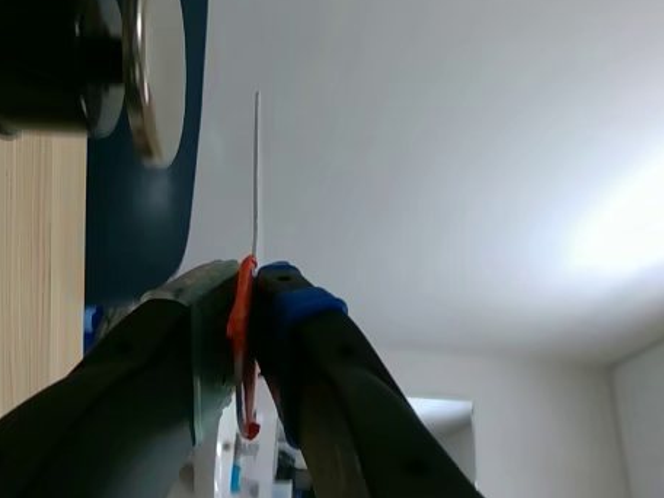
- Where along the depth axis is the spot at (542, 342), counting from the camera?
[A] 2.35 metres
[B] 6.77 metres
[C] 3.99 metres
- A
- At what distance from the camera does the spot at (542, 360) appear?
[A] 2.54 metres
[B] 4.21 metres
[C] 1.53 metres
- A
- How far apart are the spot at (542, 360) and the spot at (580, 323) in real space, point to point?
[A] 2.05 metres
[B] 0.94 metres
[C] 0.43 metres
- C
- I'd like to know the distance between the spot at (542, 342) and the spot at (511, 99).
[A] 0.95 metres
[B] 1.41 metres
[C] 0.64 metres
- B
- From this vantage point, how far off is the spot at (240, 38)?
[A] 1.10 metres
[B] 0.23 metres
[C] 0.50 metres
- A
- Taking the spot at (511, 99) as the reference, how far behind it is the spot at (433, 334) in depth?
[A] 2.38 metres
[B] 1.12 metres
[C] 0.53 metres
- B
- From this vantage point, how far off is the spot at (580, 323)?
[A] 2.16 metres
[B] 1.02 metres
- A
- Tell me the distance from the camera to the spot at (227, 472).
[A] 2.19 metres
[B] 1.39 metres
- A
